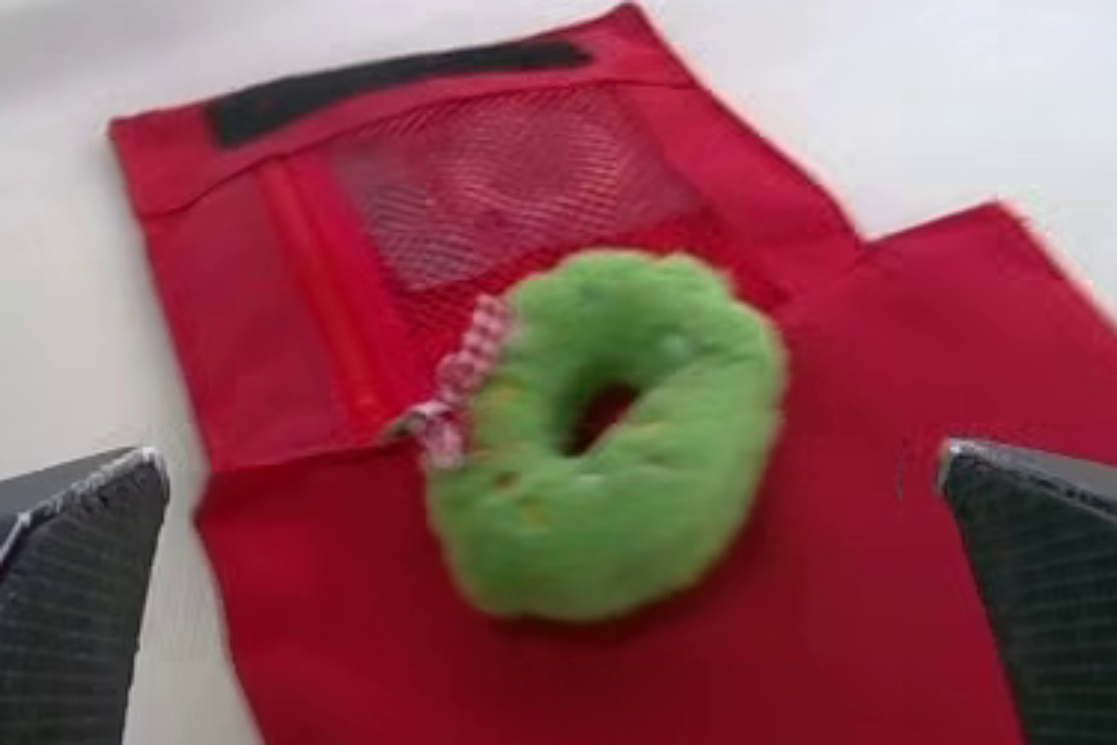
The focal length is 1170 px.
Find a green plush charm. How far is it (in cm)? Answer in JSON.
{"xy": [561, 525], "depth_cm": 19.5}
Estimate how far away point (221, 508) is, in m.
0.25
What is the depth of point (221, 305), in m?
0.31
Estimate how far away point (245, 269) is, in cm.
31.3
